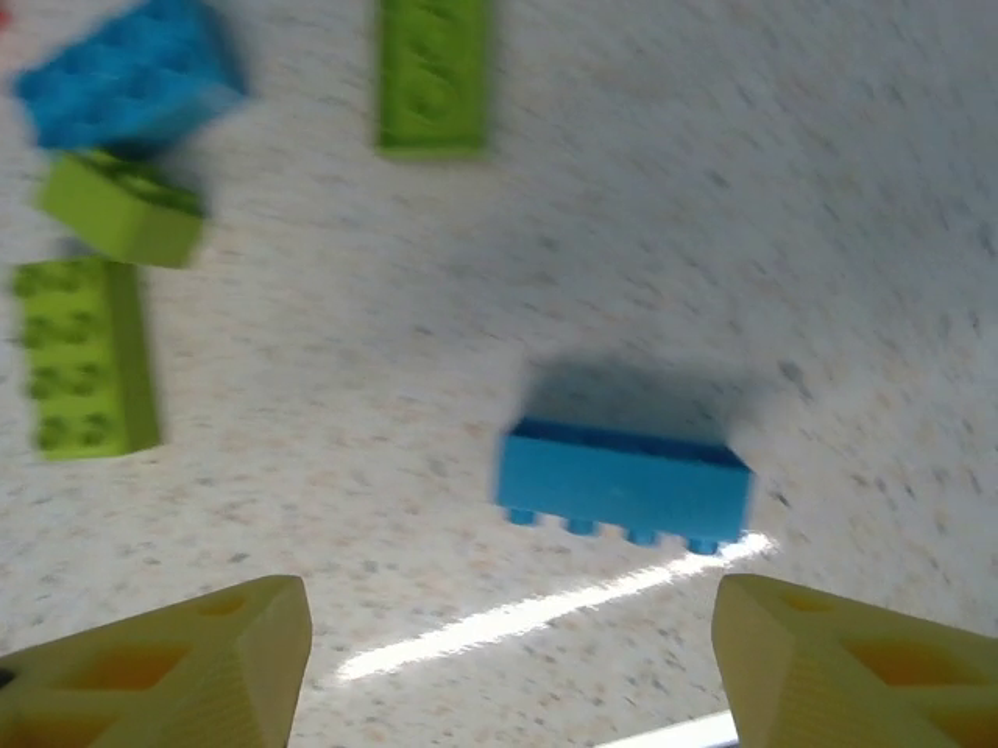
real length of the green studded plate located at column 86, row 356?
6.2 cm
Estimate the true distance between the long green brick located at column 432, row 70 and the tilted blue brick located at column 133, row 70.
8.9 cm
What's the z-distance of the green block located at column 117, row 209 from the camera?
16.9 cm
Determine the distance from the green block located at column 117, row 209 to the bright blue brick located at column 624, row 486.
15.8 cm
what depth is the green studded plate located at column 86, row 356 at
19.0 cm
hey which is further back, the tilted blue brick located at column 133, row 70 or the bright blue brick located at column 624, row 486
The tilted blue brick
